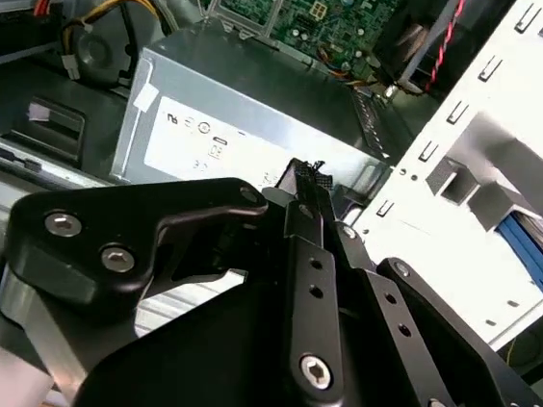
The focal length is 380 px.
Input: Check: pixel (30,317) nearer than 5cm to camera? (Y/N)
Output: N
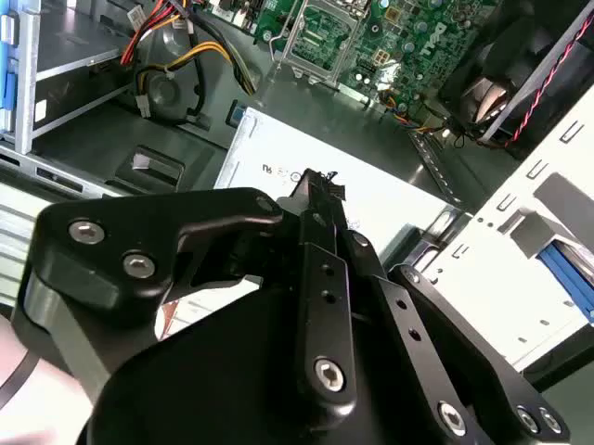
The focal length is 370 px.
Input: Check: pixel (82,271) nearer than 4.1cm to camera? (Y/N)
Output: N
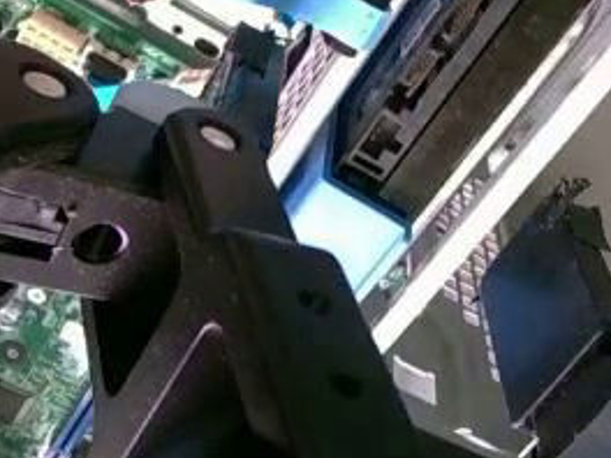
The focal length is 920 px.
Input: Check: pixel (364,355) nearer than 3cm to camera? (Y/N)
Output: N
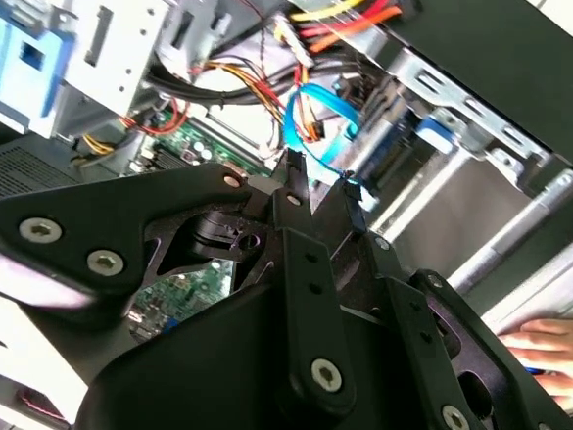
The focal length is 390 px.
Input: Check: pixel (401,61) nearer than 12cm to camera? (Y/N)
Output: N
